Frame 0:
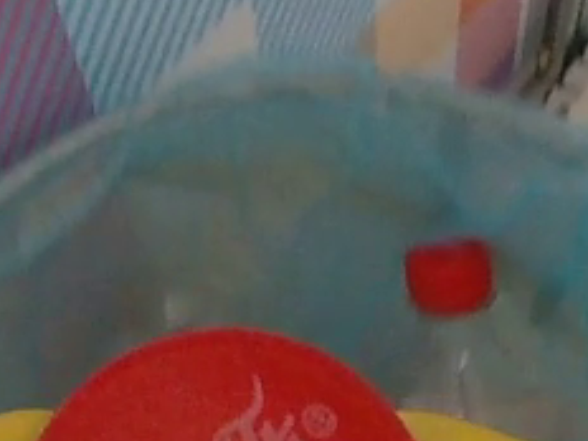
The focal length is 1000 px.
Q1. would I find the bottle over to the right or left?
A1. Right

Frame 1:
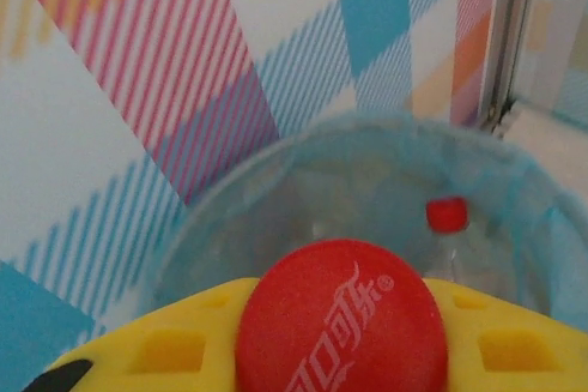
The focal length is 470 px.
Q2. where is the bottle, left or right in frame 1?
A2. Right

